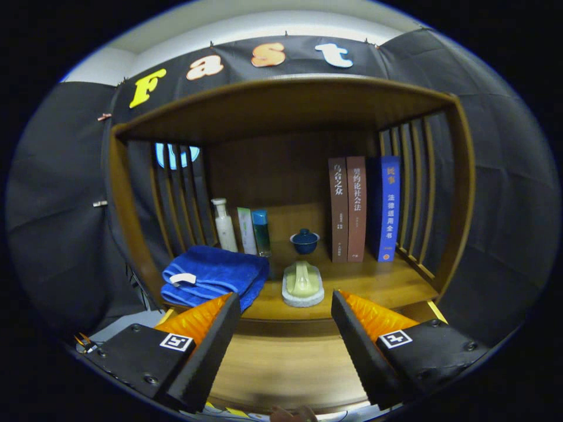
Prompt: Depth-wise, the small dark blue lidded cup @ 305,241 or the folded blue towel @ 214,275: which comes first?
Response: The folded blue towel is in front.

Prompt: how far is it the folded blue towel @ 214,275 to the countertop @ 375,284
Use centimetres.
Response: About 30.1cm, straight-line.

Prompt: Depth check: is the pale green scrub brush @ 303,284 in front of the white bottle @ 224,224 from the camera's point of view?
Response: Yes

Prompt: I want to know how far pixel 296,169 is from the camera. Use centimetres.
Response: Pixel 296,169 sits about 53.3cm away.

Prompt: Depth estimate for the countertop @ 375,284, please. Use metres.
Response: 0.310m from the camera.

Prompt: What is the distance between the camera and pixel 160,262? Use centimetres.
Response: About 105.0cm.

